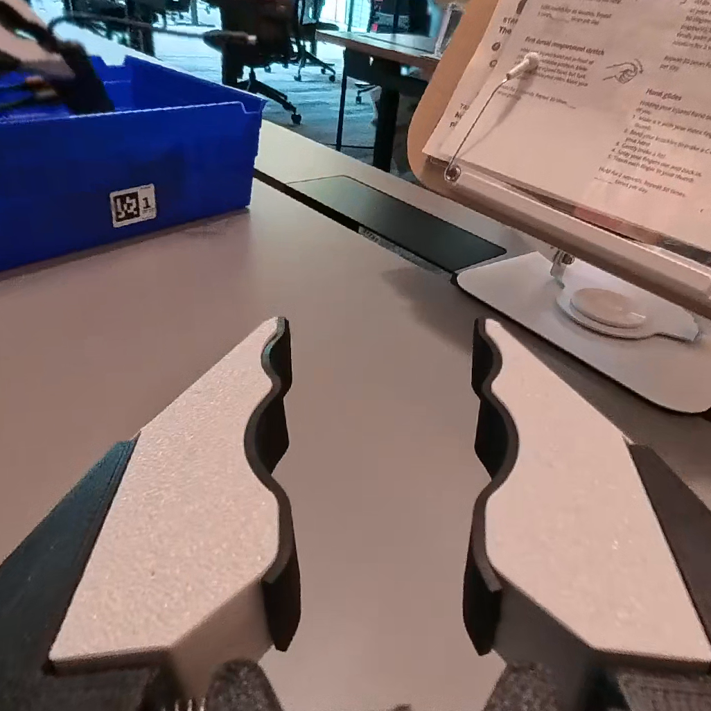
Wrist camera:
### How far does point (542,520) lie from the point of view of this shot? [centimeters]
7.6 centimeters

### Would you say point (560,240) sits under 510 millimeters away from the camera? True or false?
true

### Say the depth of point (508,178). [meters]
0.366 meters

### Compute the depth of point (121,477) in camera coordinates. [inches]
3.4 inches

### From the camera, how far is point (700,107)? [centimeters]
31.2 centimeters

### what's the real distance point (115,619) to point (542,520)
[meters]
0.055 meters

